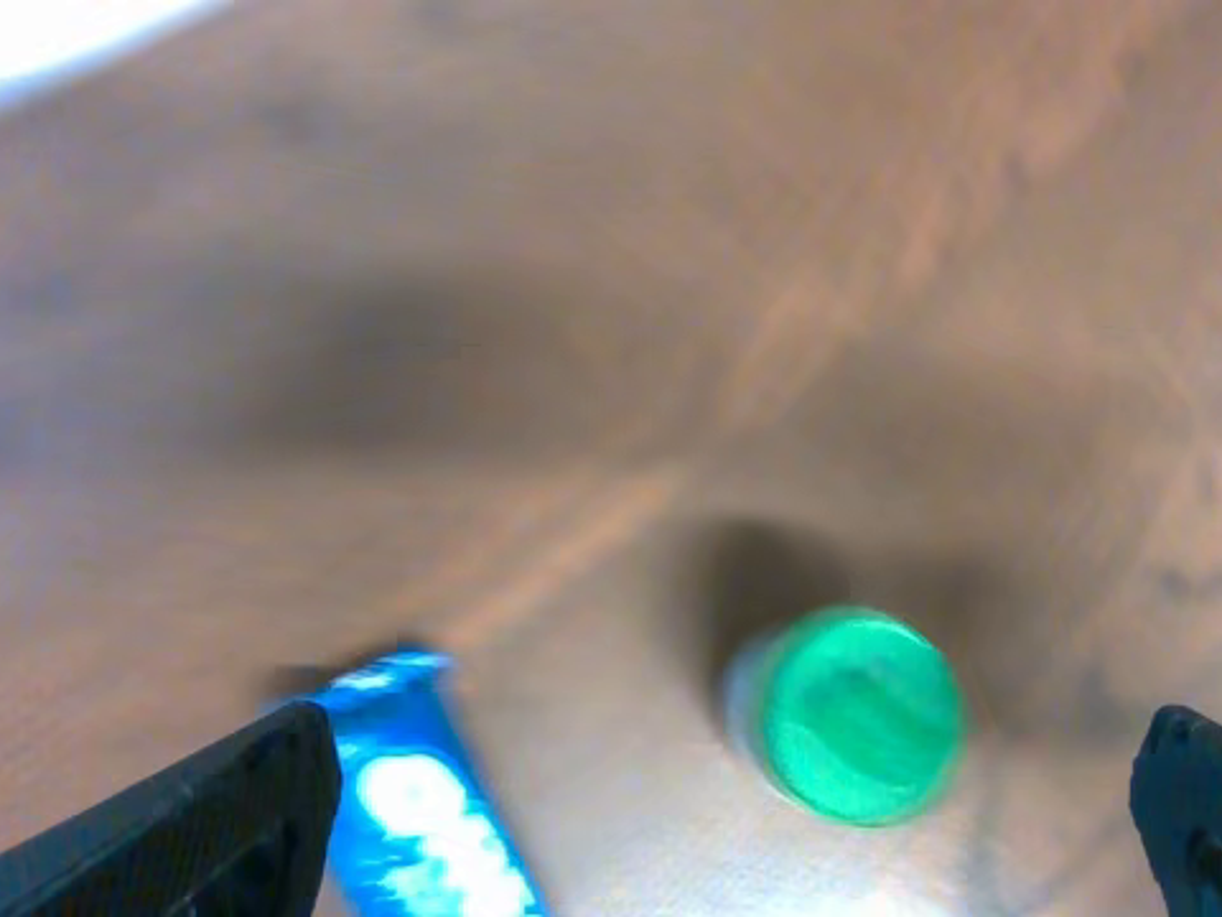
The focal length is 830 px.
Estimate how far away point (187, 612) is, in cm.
33.9
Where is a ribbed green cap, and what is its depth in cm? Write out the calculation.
Pixel: (861, 724)
Edges: (861, 607), (861, 824)
Size in the image = 824 - 607 = 217 px
Real size ~ 6.9 cm
Depth = focal length * real size / size in the image = 830 * 6.9 / 217 = 26.4 cm
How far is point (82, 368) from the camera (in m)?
0.365
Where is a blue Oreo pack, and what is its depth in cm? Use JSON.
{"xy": [421, 849], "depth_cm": 29.6}
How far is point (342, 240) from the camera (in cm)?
40.2
